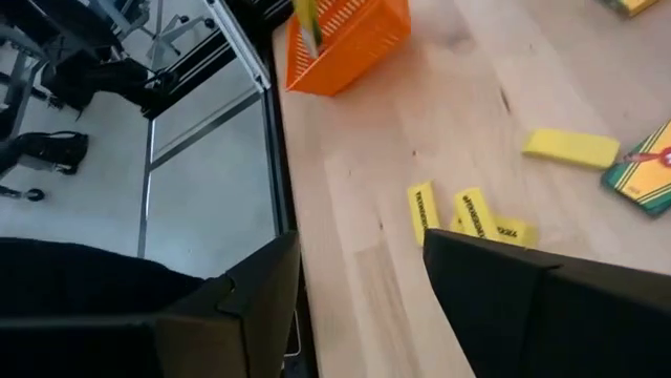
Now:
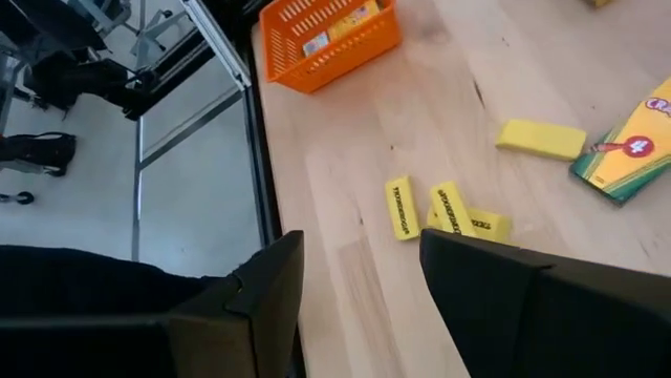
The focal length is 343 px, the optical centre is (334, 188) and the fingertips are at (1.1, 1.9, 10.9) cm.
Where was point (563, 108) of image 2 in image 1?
[594, 118]
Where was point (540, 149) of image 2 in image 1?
[569, 158]
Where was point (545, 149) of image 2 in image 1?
[575, 158]
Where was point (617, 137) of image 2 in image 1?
[652, 147]
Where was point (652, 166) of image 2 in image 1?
out of view
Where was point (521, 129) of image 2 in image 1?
[550, 138]
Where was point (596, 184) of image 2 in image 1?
[629, 194]
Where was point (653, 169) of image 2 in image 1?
out of view
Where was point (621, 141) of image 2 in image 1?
[656, 151]
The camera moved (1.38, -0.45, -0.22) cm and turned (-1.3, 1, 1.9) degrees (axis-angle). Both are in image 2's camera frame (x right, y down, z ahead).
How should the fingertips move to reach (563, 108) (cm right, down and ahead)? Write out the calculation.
Same point in image 1: (594, 118)
Lens distortion: small, but there's too little parallax to triangulate reliably
Depth by eye ≈ 25.6 cm
Right of the camera ≈ 17.4 cm
Down from the camera ≈ -6.0 cm
From the fingertips = (right, down, depth) − fingertips = (17.4, -6.0, 25.6) − (1.1, 1.9, 10.9) = (16.3, -7.9, 14.7) cm
Between the fingers? no
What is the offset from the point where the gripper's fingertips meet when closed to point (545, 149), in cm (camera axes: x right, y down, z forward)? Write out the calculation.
Same point in image 1: (575, 158)
Lens distortion: small
Without the rotation = (575, 158) rotated by (1.3, -1, -1.9) degrees = (566, 143)
Parallax in x = 566 − 545 = 21 px
Pixels from centre = 566 − 334 = 232 px
Depth = (focal length × move right − pixels from centre × move ahead) / parallax = (343 × 1.38 − 232 × (-0.22)) / 21 = (473.34 − (-51.04)) / 21 = 524.38 / 21 = 25.0 cm
Right of the camera ≈ 15.6 cm
Down from the camera ≈ -2.9 cm
From the fingertips = (right, down, depth) − fingertips = (15.6, -2.9, 25.0) − (1.1, 1.9, 10.9) = (14.5, -4.8, 14.1) cm
Between the fingers? no
